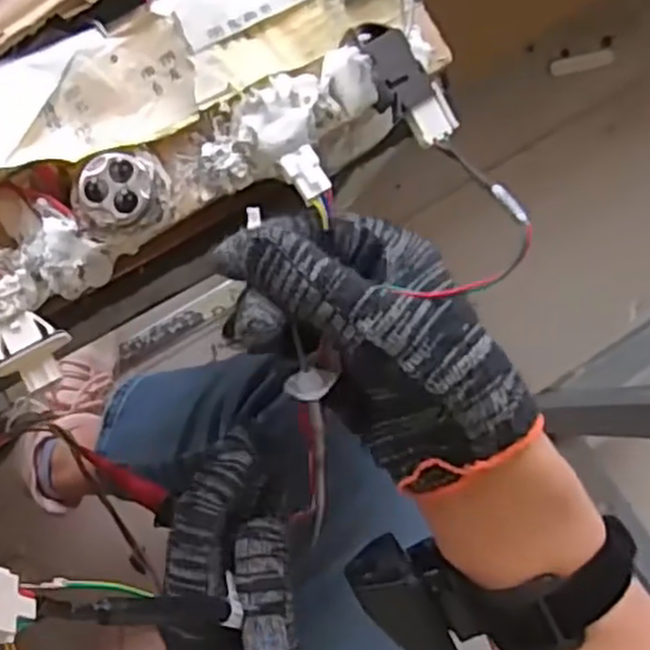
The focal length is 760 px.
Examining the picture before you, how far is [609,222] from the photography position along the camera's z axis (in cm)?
121.5

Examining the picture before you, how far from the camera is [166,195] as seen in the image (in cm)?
29.2

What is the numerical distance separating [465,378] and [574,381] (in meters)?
0.749

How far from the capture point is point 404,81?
0.307 meters

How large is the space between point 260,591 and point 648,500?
0.905 metres

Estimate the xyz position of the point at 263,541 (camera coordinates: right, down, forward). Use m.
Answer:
(-0.029, 0.094, 0.325)

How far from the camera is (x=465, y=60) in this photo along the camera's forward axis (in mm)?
1164

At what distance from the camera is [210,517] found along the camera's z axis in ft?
1.084

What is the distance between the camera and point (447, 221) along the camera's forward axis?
3.851 ft

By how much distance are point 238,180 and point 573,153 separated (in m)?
1.005

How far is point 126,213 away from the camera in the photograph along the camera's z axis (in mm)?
275

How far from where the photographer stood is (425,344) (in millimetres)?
289

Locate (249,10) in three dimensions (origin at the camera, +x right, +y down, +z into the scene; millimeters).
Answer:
(-33, -122, 305)

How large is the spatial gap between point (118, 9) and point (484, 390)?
0.207 meters

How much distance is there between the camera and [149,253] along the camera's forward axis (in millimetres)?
314

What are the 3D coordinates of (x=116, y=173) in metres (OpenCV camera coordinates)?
(-0.079, -0.056, 0.275)
